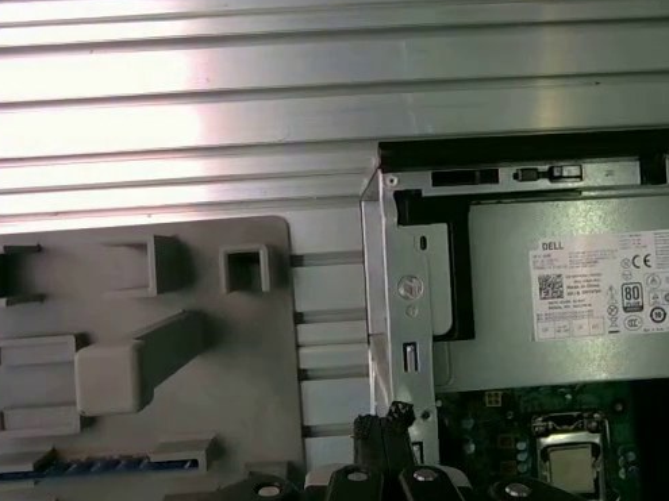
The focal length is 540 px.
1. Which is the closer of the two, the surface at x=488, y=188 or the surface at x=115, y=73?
Of the surface at x=488, y=188 and the surface at x=115, y=73, nearest the camera position is the surface at x=488, y=188.
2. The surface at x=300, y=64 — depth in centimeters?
The photo places the surface at x=300, y=64 at a depth of 37.7 cm.
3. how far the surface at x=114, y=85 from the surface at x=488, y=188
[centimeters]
A string stretched from the surface at x=114, y=85 to the surface at x=488, y=188 would measure 29.0 cm.
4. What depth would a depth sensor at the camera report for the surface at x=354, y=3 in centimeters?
From the viewpoint of this photo, the surface at x=354, y=3 is 37.6 cm away.
